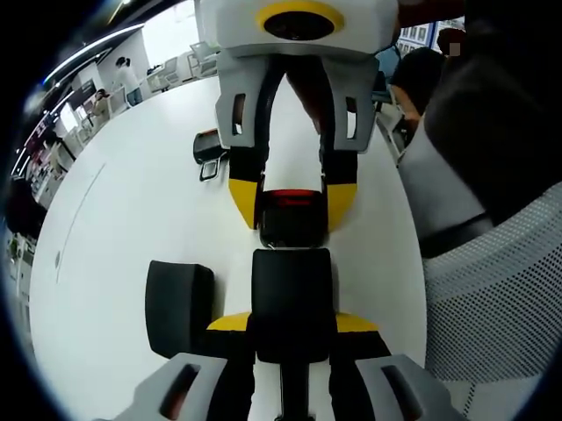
range the spot at pixel 443,190 to the spot at pixel 156,348 (inches): 12.7
the spot at pixel 164,329 z distance from camera (inches): 3.7
point-to-point distance the spot at pixel 196,129–the spot at pixel 204,211 (inches): 7.0
Euclidean distance the spot at pixel 164,329 to the spot at pixel 388,337 (inches): 6.6
sensor-to-spot at pixel 162,147 distance (inches): 9.2
